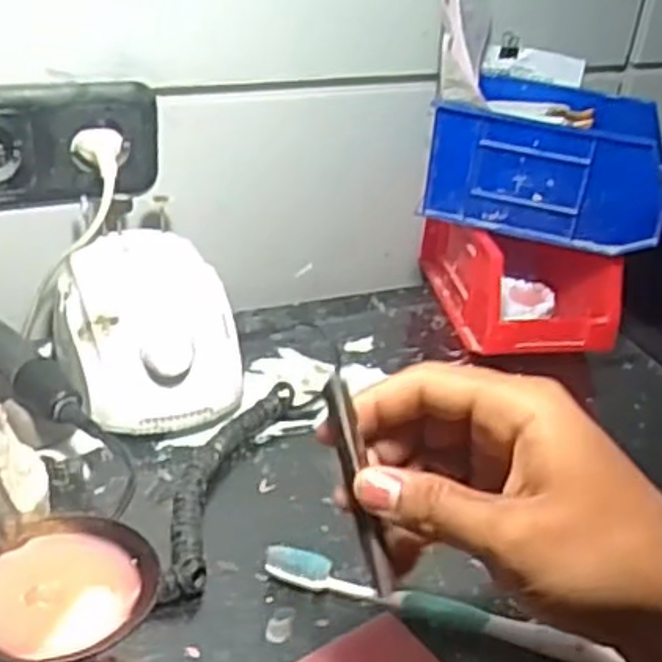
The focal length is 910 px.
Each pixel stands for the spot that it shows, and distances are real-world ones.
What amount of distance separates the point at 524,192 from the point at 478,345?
0.370 ft

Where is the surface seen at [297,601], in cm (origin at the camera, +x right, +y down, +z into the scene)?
(-1.7, 14.0, 46.8)

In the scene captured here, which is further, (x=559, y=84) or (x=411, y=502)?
(x=559, y=84)

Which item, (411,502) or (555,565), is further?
(411,502)

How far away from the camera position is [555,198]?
24.45 inches

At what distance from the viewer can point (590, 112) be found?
641mm

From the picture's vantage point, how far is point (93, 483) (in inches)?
20.88

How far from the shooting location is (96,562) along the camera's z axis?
0.347m

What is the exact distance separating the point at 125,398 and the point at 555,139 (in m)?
0.325

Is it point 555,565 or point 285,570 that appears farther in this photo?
point 285,570

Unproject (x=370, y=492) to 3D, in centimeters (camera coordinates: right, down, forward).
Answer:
(1.5, 6.2, 34.8)

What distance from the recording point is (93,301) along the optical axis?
55.9 cm

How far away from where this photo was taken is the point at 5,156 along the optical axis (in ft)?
1.963

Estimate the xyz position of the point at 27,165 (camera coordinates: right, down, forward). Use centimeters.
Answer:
(-19.9, -10.8, 59.3)

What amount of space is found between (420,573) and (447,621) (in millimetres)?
40

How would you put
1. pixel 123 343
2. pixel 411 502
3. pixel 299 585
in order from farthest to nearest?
pixel 123 343 → pixel 299 585 → pixel 411 502

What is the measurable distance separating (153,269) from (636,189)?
0.319m

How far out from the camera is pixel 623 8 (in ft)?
2.439

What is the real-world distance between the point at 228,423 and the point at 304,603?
0.431ft

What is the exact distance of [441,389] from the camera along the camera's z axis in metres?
0.353

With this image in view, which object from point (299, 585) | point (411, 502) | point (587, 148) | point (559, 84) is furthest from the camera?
point (559, 84)

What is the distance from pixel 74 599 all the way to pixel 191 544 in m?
0.142

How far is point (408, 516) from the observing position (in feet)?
1.119
